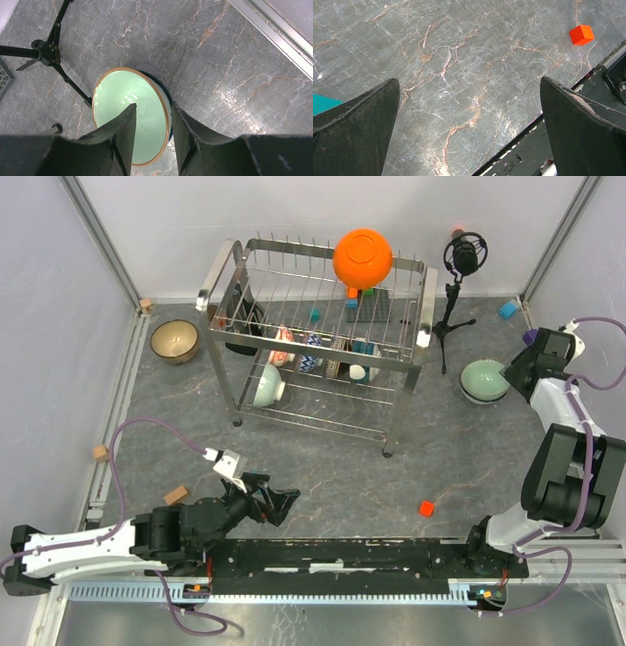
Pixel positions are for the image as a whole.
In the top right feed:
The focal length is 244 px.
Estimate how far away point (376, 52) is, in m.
0.260
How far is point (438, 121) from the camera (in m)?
0.259
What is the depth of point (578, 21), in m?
0.447
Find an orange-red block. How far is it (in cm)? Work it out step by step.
Position in the image: (581, 35)
Endpoints: (571, 39), (592, 31)
Size in the image = √((592 − 571)² + (39 − 31)²) = 22 px
True size ≈ 3.6 cm
Distance from the camera = focal length × true size ÷ size in the image = 244 × 3.6 ÷ 22 = 39.9 cm
